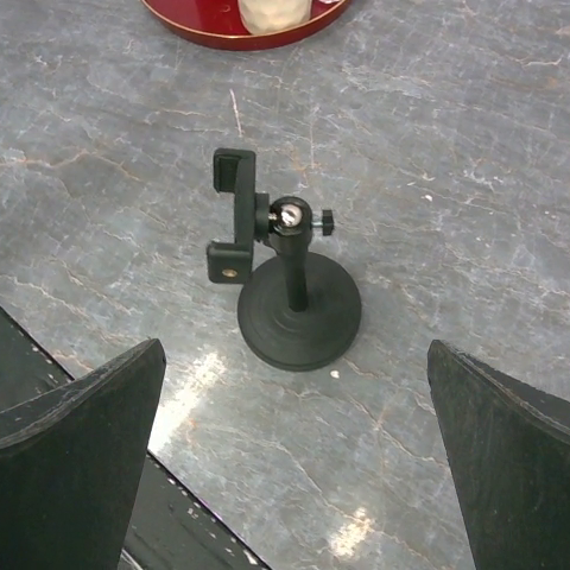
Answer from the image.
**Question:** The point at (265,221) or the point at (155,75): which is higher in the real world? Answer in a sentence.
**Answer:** The point at (265,221) is higher.

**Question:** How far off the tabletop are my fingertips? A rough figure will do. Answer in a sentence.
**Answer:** I'd estimate 0.26 m.

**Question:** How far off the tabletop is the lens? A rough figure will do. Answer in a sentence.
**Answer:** The camera is at 0.41 m.

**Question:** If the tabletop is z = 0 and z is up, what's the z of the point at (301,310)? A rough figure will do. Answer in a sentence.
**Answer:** It's 0.02 m up.

